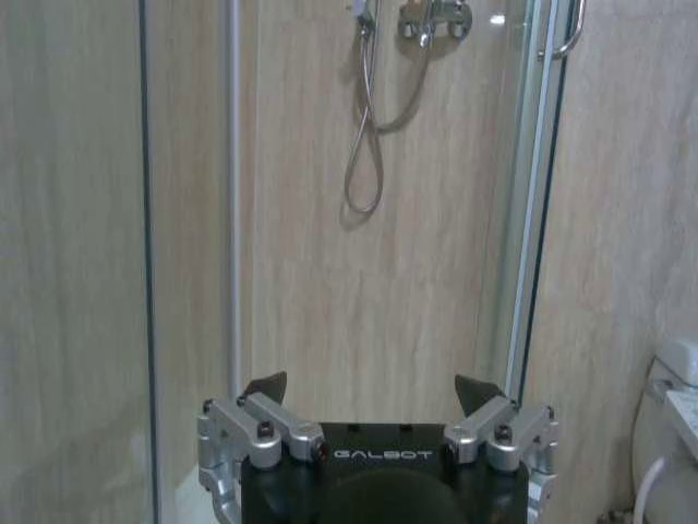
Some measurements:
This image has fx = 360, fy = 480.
1. does the spot at pixel (602, 227) sit closer to the lens than the spot at pixel (20, 308) does
A) No B) Yes
A)
2. What's the depth of the spot at pixel (197, 124) in this frame?
A) 1387 mm B) 945 mm
B)
3. Estimate how far from the lens the spot at pixel (659, 92) is.
A) 1944 mm B) 1344 mm C) 929 mm D) 642 mm
C)
4. does the camera sit more than 500 mm from the spot at pixel (562, 79)
A) No B) Yes
B)
5. depth from camera for the spot at pixel (542, 391)
A) 635 mm B) 1052 mm
B)
6. How far would I have to move to get from the spot at pixel (20, 308) to the spot at pixel (542, 391) in a straight line?
A) 449 mm B) 1216 mm C) 739 mm
B)
7. The spot at pixel (411, 304) is how far from the camera?
A) 1129 mm B) 2364 mm
A)
